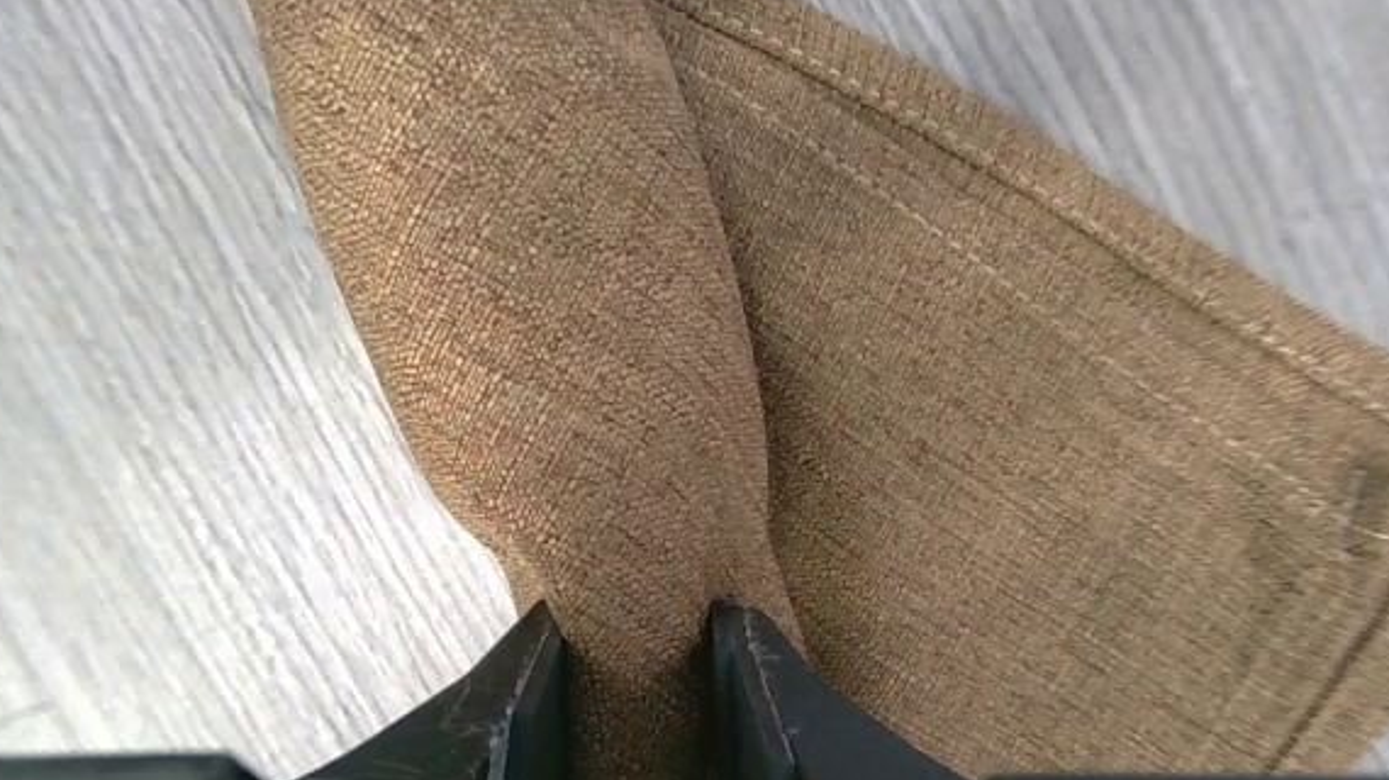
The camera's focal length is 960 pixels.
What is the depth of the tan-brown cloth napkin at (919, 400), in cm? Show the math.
Physical size ~ 12.9 cm
Endpoints: (469, 527), (1288, 297)
Apparent size = sqrt((1288 - 469)**2 + (527 - 297)**2) = 851 px
Distance from the camera = focal length * physical size / apparent size = 960 * 12.9 / 851 = 14.6 cm
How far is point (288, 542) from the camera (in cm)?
16.5
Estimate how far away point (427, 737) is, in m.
0.091
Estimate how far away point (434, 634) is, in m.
0.165
